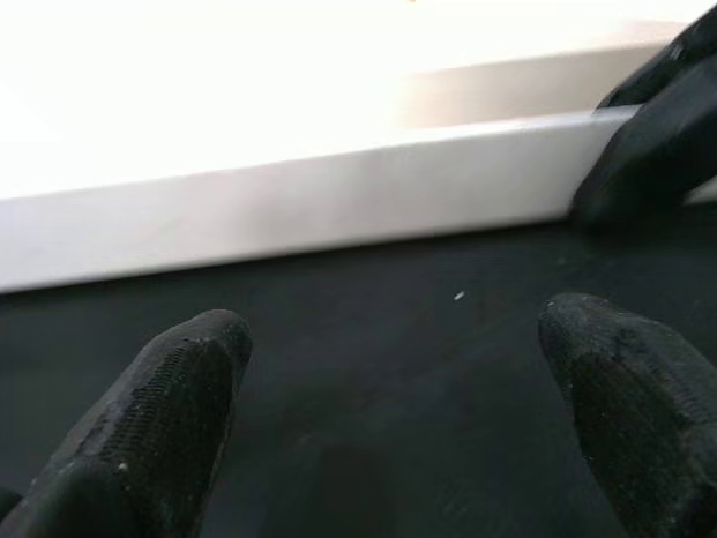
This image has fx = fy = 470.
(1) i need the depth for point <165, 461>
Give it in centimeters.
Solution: The estimated depth of point <165, 461> from the camera is 6.4 centimeters.
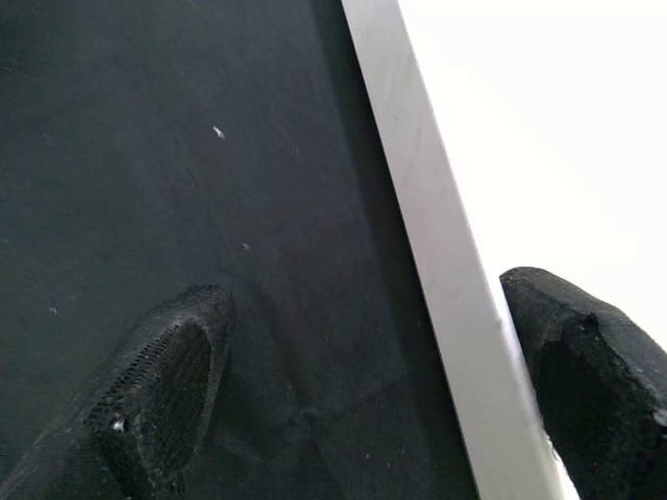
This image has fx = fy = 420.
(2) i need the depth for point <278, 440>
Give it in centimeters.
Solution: The estimated depth of point <278, 440> from the camera is 11.1 centimeters.
